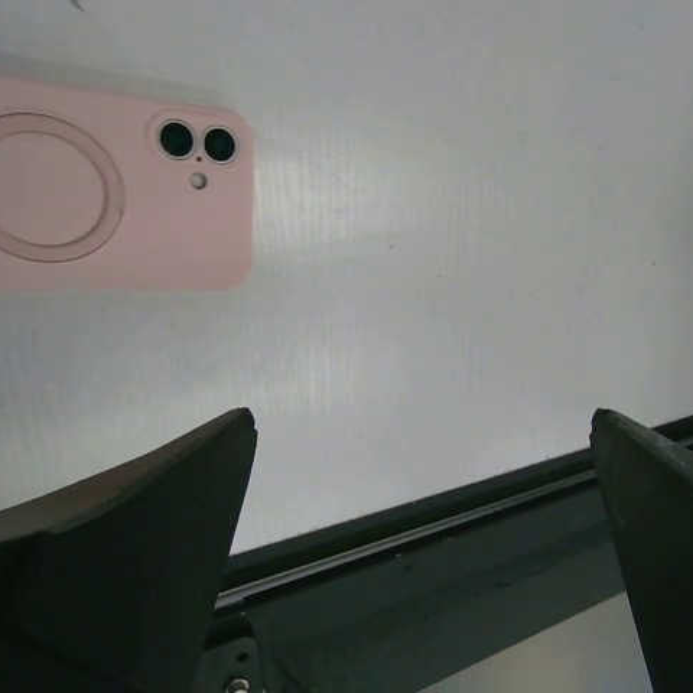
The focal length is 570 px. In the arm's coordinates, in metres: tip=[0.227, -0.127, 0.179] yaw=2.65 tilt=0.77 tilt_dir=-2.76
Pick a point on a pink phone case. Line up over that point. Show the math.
Pink phone case: at (80, 201)
Going straight down, the gripper lands at: (252, 301)
Error right in the image ≈ -0.067 m
Error up in the image ≈ 0.051 m
Image right, in the arm's axes = (cos(yaw), sin(yaw)) = (cos(2.65), sin(2.65)) = (-0.882, 0.472)
Image up, in the arm's axes = (-sin(yaw), cos(yaw)) = (-0.472, -0.882)
Move = error right * image right + error up * image up = -0.067 * (-0.882, 0.472) + 0.051 * (-0.472, -0.882) = (0.035, -0.077) m
Goal = tip + move = (0.227, -0.127) + (0.035, -0.077) = (0.262, -0.204) m
Distance to move = sqrt(0.035^2 + (-0.077)^2) = 0.085 m
Lined up already (within 0.02 m)? 0.085 >= 0.02, so no
